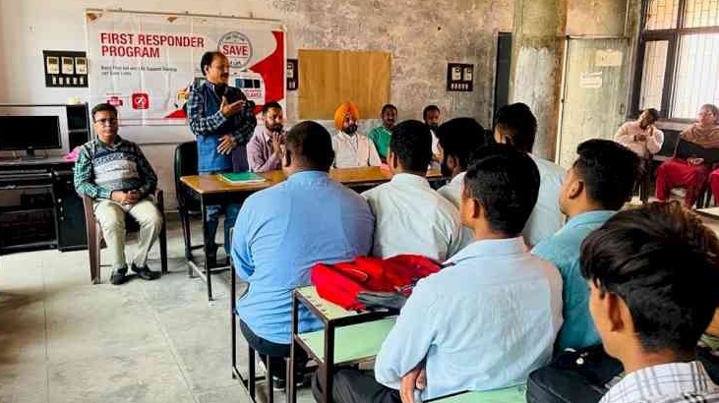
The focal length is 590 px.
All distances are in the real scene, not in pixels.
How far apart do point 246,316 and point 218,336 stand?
3.68 feet

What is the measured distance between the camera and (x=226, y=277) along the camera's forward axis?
4.49 m

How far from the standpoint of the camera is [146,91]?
605 centimetres

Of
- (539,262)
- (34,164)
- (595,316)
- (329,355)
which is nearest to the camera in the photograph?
(595,316)

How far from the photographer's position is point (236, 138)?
4.62 metres

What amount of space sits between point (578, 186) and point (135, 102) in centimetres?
512

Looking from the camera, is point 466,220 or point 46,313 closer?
point 466,220

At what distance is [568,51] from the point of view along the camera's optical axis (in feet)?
26.9

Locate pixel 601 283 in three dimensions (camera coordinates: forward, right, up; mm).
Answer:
(997, 405, -138)

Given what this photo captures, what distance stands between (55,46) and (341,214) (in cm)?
458

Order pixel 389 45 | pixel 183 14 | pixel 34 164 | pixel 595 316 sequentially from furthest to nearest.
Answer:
pixel 389 45 > pixel 183 14 > pixel 34 164 > pixel 595 316

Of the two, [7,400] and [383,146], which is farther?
[383,146]

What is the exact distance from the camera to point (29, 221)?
5.16m

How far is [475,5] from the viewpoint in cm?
764

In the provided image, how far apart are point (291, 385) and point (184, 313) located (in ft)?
5.88

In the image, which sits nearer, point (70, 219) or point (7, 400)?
point (7, 400)

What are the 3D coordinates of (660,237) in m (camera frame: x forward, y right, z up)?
(0.93, 0.47, -0.06)

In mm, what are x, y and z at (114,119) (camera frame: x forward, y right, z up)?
(4448, -1838, 616)

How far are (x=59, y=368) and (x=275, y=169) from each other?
2420 mm

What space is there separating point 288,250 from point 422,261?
53 cm

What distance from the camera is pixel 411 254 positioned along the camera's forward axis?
92.6 inches

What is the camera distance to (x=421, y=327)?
144 cm

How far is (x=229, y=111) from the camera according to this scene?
4447mm
